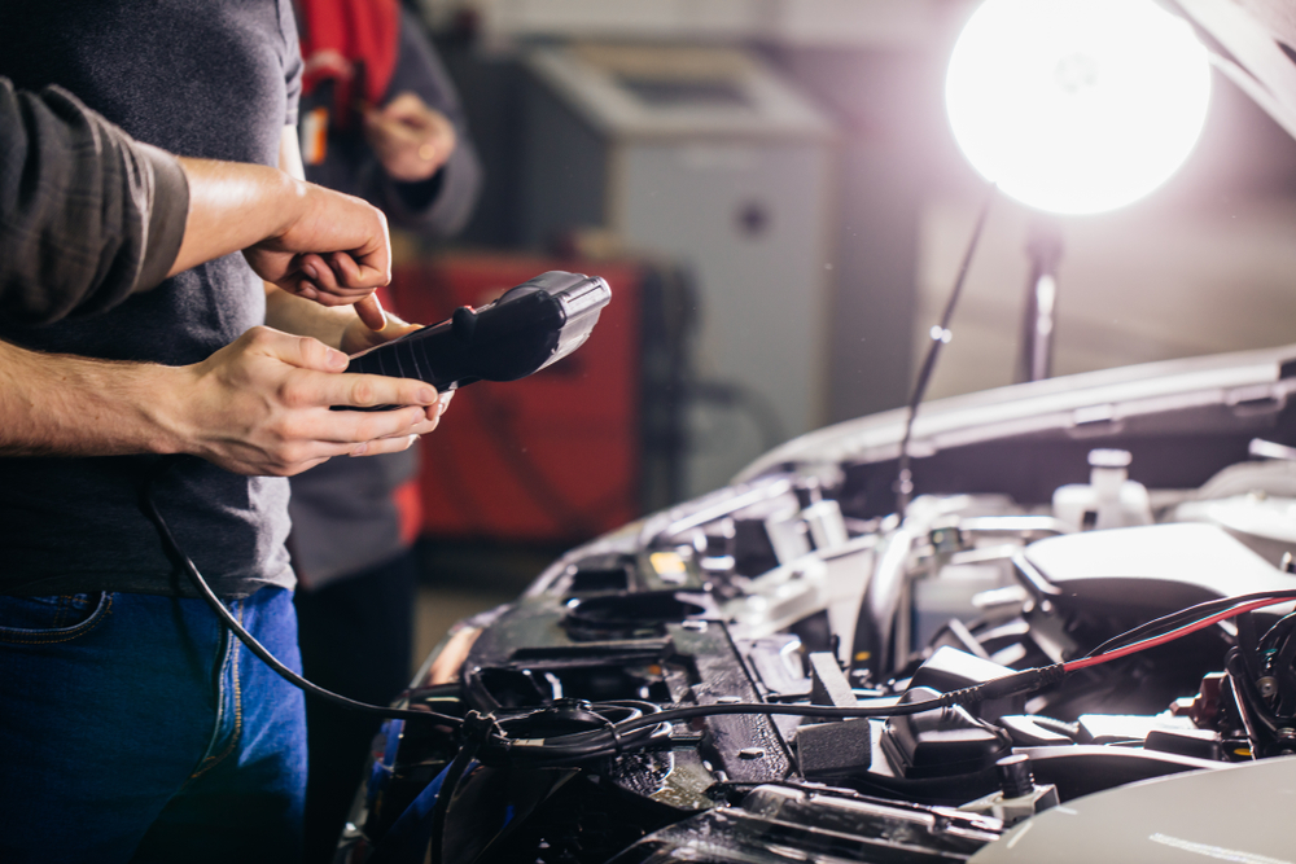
(1) The red cable @ (1169, 636) width? (Unit: m)
Solution: 0.007
(2) Tell me how wide the light stand @ (1040, 302) is. (Unit: m)
Solution: 0.041
(3) Work out which of the black handheld device @ (497, 334) and the light stand @ (1040, 302) is closer to the camera.
Solution: black handheld device
